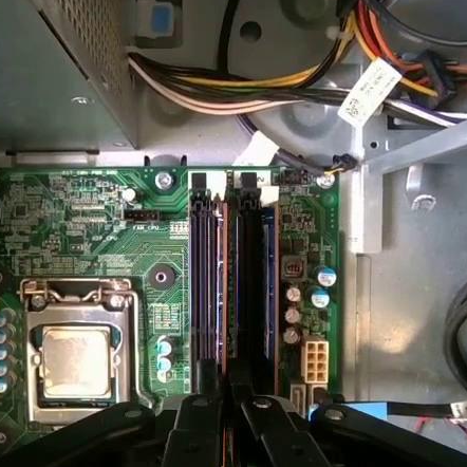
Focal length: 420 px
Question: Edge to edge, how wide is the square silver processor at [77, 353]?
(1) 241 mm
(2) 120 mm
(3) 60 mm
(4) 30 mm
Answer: (4)

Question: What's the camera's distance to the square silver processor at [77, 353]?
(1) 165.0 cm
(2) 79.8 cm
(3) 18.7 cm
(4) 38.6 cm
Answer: (3)

